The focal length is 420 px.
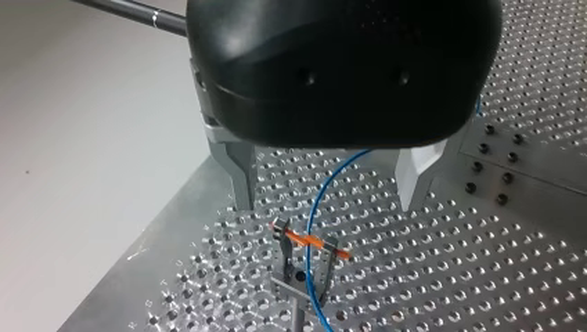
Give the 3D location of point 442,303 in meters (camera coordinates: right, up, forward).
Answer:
(0.117, -0.101, 0.342)

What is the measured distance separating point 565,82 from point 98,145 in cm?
125.0

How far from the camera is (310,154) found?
44.2 cm

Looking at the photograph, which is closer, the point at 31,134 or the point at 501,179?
the point at 501,179

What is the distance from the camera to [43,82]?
1.514 metres

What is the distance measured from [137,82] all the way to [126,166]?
401 millimetres

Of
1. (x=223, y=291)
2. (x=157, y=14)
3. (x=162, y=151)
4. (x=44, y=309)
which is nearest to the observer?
(x=223, y=291)

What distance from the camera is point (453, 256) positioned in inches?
14.52

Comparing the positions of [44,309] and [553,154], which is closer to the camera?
[44,309]

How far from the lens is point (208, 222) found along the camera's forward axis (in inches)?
15.33

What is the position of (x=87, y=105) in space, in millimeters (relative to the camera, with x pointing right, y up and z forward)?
(-716, 250, 1439)

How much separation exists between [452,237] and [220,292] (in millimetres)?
209

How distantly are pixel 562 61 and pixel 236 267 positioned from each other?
0.493m

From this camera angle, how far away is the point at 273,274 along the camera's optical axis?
221 mm

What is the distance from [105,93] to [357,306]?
141.1 centimetres

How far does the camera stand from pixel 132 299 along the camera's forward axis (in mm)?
343

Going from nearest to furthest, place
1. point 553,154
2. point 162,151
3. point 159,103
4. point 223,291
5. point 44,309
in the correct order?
point 223,291 → point 44,309 → point 553,154 → point 162,151 → point 159,103

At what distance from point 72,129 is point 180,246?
1197mm

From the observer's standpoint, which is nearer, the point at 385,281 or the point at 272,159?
the point at 385,281

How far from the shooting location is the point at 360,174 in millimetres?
426

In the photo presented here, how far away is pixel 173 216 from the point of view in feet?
1.287

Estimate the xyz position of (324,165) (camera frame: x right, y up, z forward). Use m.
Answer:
(0.027, 0.014, 0.437)

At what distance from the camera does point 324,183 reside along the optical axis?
0.415m
